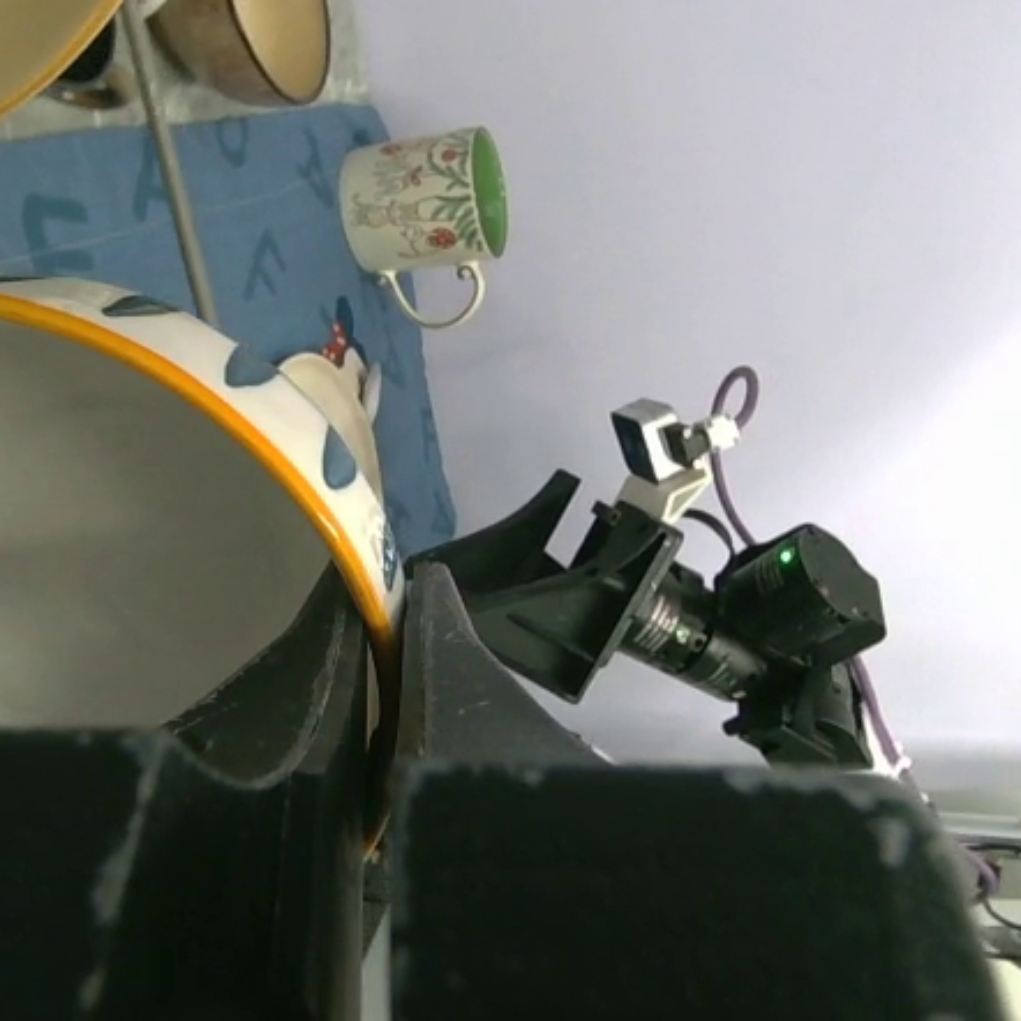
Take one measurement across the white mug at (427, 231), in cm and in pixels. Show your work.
True size ≈ 12.8 cm
Edges: (349, 246), (506, 218)
Size in pixels = √((506 - 349)² + (246 - 218)²) = 159 px
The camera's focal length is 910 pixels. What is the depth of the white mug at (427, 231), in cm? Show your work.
Depth = focal length × true size / size in pixels = 910 × 12.8 / 159 = 73.3 cm
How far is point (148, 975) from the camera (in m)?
0.038
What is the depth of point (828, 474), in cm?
83.5
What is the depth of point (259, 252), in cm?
57.3
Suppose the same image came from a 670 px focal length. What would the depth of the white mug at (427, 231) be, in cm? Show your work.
Depth = focal length × true size / size in pixels = 670 × 12.8 / 159 = 53.9 cm
